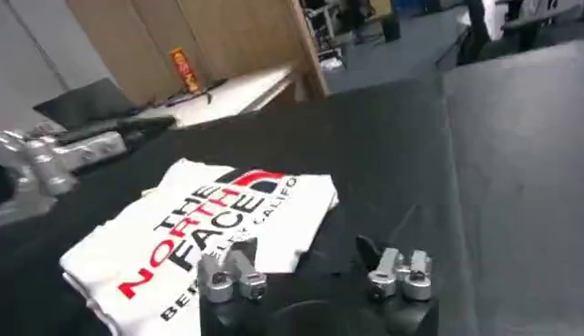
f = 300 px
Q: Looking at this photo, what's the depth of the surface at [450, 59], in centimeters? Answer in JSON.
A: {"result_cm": 319.3}
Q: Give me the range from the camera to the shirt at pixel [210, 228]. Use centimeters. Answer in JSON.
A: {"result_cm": 30.3}
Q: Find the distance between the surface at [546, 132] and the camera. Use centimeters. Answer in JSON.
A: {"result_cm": 28.5}
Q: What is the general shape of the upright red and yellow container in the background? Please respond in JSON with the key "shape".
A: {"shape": "cylindrical"}
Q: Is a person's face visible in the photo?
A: No, it is not.
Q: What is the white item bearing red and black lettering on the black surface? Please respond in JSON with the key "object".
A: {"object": "shirt"}
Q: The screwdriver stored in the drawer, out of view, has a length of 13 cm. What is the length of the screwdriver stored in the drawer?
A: 13 cm
